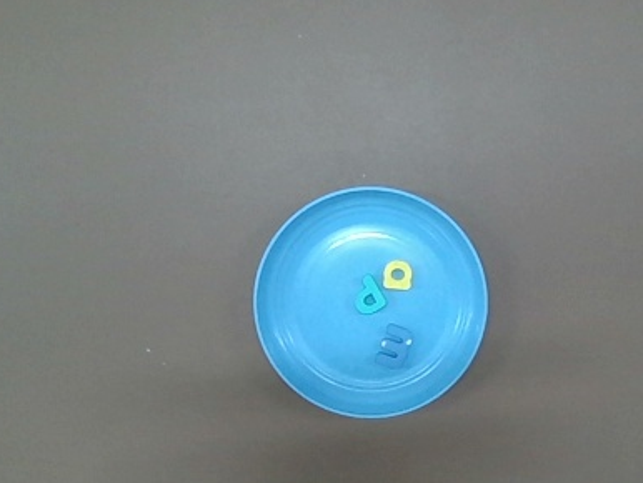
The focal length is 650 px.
> Compute the depth of the blue plate seen at (370, 288) in camera coordinates.
A: 561 mm
B: 393 mm
A
> Give me the width of the blue plate seen at (370, 288), please.
A: 45 mm
B: 197 mm
C: 94 mm
D: 22 mm
B
